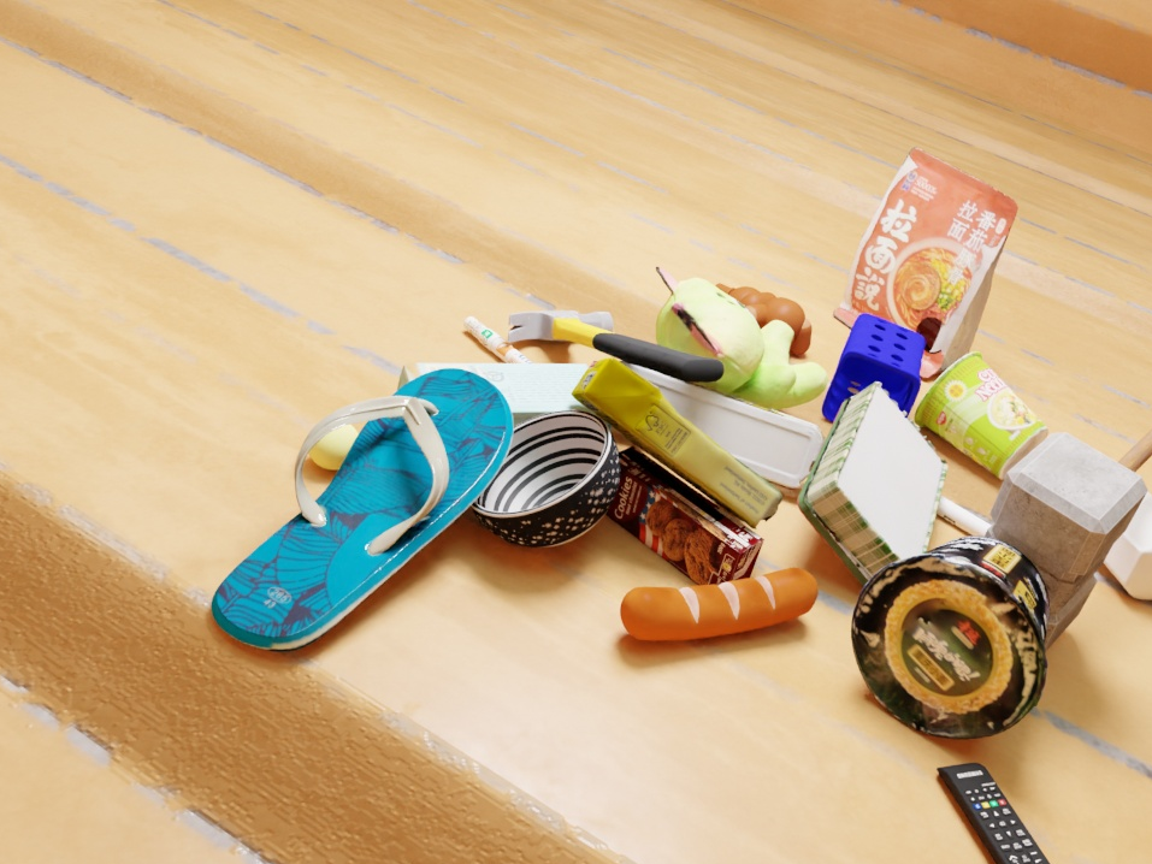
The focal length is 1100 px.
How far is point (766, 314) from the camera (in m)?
1.22
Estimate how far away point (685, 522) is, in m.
0.87
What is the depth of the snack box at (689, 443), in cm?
89.6
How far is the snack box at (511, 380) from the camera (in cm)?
95.6
